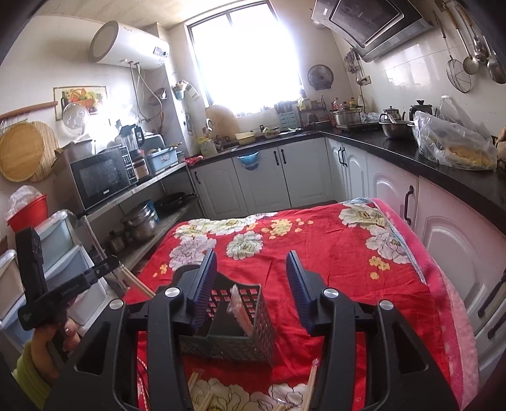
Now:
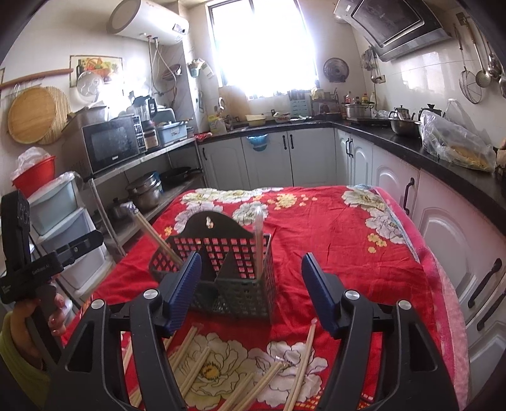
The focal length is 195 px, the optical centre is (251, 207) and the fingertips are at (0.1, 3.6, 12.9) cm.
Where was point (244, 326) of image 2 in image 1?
[245, 370]
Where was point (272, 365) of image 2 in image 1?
[274, 407]
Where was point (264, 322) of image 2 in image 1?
[264, 366]
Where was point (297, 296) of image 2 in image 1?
[296, 337]
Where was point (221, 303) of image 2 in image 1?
[219, 351]
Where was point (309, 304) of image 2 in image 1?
[310, 344]
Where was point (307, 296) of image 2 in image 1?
[307, 336]
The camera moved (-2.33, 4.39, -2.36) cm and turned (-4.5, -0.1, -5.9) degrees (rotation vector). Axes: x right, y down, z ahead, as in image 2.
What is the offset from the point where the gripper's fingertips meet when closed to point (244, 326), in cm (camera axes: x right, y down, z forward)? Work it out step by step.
In image 1: (245, 370)
Lens distortion: too large to triangulate
Depth ≈ 26.0 cm
Right of the camera ≈ -1.0 cm
Down from the camera ≈ 18.3 cm
Offset = (right, down, depth) - fingertips = (-1.0, 18.3, 26.0) - (0.1, 3.6, 12.9) = (-1.1, 14.7, 13.1) cm
Between the fingers? no
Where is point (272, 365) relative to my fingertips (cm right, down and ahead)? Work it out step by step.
In image 1: (274, 407)
Lens distortion: too large to triangulate
Depth ≈ 19.3 cm
Right of the camera ≈ 2.8 cm
Down from the camera ≈ 20.8 cm
Offset = (right, down, depth) - fingertips = (2.8, 20.8, 19.3) - (0.1, 3.6, 12.9) = (2.7, 17.2, 6.4) cm
Between the fingers? no
